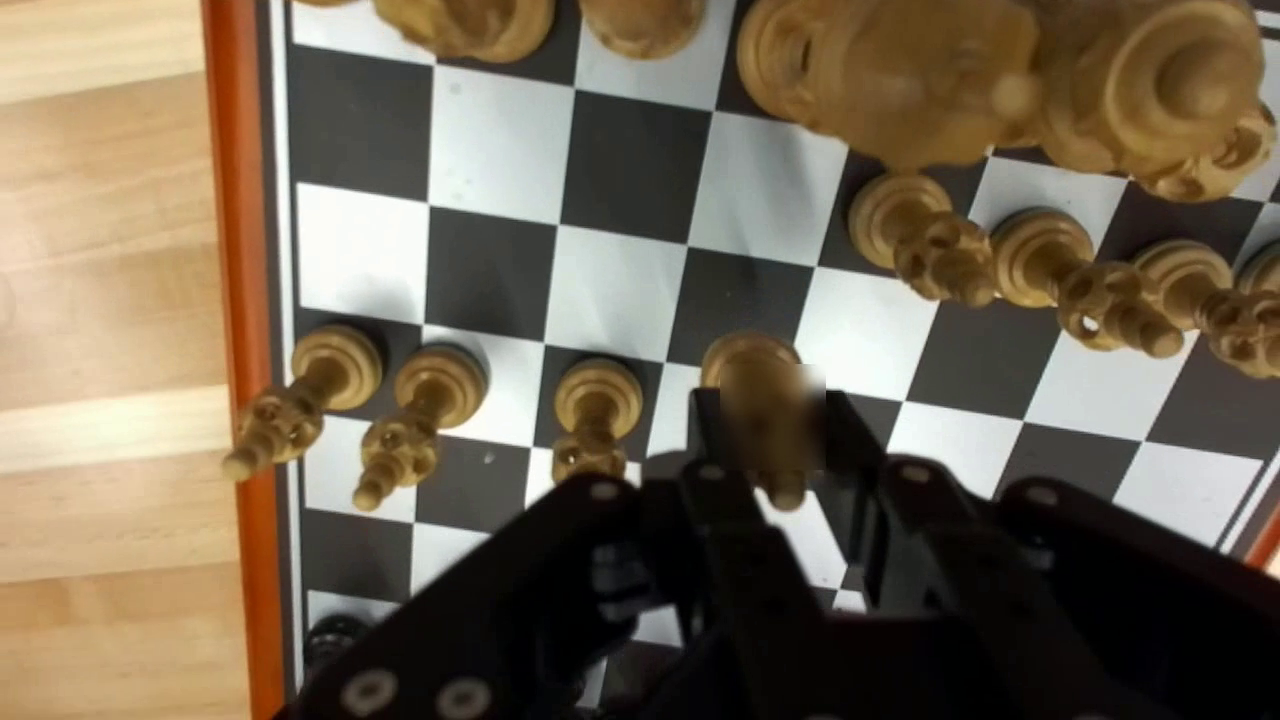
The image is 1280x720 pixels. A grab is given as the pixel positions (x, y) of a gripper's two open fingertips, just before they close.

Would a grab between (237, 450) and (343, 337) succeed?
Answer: Yes

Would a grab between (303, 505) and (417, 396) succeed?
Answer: No

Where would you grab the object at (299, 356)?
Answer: [[241, 368], [359, 429]]

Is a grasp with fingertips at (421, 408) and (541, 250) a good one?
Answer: No

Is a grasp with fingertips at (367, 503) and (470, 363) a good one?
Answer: Yes

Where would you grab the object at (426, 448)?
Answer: [[338, 420], [479, 453]]

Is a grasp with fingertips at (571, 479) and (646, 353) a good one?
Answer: Yes

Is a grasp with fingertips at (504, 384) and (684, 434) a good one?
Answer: Yes

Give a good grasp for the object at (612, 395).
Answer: [[529, 398], [658, 431]]

